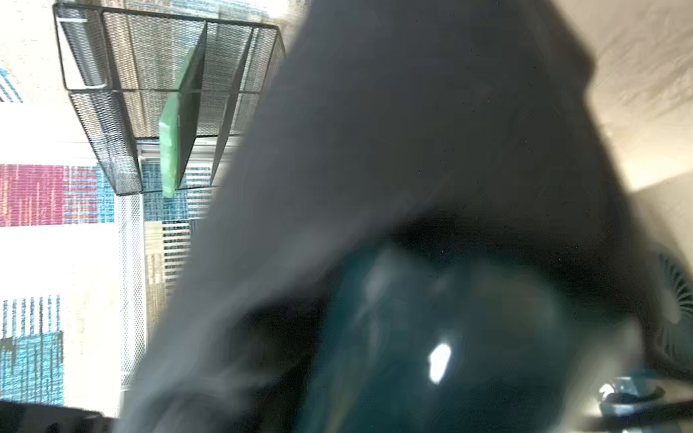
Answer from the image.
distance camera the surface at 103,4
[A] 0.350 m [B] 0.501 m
B
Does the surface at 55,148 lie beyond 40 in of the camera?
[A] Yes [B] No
B
